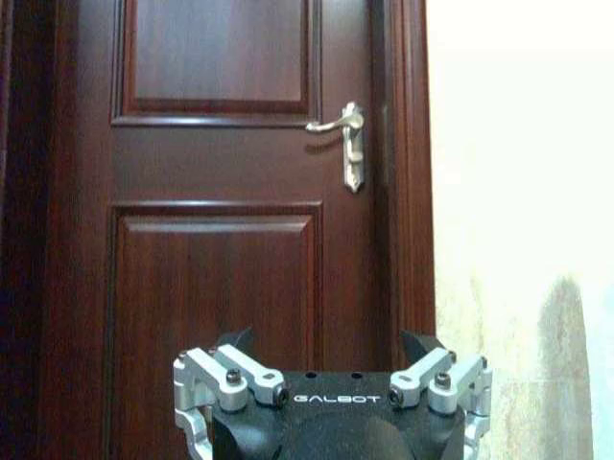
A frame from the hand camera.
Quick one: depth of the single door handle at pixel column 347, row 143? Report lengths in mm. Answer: Roughly 663 mm from the viewpoint.
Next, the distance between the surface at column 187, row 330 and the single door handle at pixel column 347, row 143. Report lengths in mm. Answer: approx 441 mm
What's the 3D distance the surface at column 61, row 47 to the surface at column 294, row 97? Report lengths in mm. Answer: ~489 mm
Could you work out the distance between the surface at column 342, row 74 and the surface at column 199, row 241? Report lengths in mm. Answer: About 410 mm.
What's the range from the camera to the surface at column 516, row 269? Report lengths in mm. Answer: Around 577 mm.
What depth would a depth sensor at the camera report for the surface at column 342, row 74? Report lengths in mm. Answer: Somewhere near 686 mm.
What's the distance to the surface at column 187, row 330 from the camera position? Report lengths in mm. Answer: I'd estimate 633 mm.
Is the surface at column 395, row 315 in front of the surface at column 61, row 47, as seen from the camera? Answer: yes
